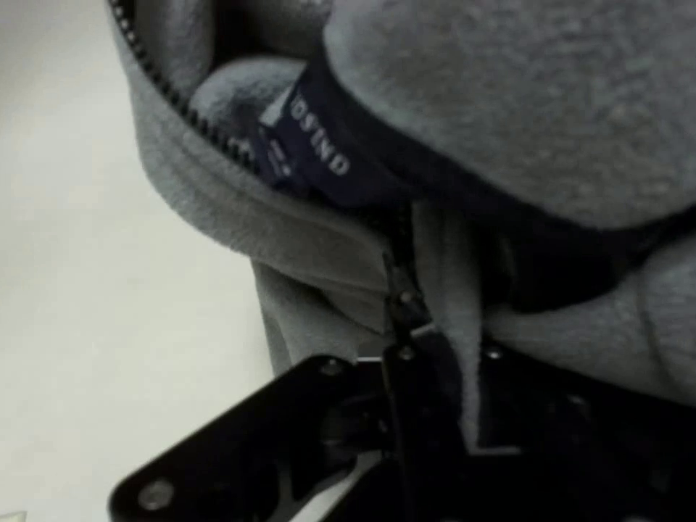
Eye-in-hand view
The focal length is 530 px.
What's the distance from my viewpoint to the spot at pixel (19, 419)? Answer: 32.5 cm.
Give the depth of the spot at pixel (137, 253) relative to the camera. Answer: 36.9 cm.
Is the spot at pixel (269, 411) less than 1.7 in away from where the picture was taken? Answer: No.
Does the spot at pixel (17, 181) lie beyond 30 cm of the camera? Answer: Yes.
